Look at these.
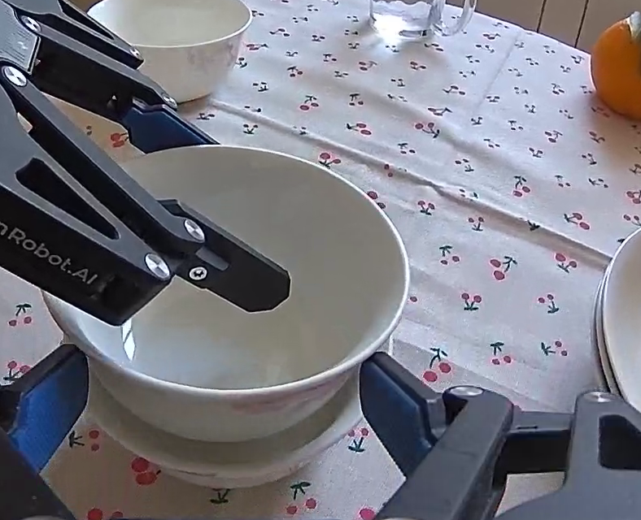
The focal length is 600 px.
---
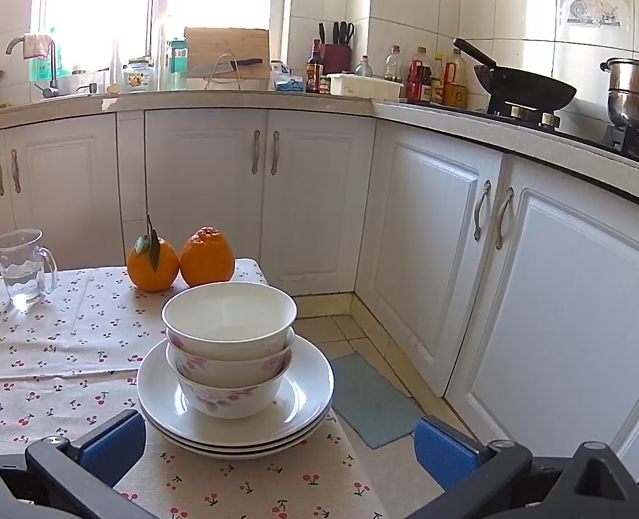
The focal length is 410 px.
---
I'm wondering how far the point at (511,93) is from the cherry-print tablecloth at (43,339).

Approximately 47.1 inches.

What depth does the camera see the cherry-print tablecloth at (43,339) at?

Approximately 17.5 inches.

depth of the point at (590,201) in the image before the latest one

Approximately 14.3 inches.

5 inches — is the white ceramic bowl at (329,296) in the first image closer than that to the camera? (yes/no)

No.

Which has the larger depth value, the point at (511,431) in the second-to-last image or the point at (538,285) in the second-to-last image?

The point at (538,285) in the second-to-last image.

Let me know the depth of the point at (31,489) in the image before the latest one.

Approximately 2.5 inches.

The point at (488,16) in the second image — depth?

Approximately 56.2 inches.

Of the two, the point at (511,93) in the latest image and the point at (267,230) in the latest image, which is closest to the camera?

The point at (511,93) in the latest image.

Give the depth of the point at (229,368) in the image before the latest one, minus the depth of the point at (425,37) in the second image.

-54.6 inches.

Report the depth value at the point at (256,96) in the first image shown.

Approximately 16.0 inches.

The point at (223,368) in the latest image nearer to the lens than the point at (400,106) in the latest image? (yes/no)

Yes.

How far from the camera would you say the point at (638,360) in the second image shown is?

Approximately 21.6 inches.

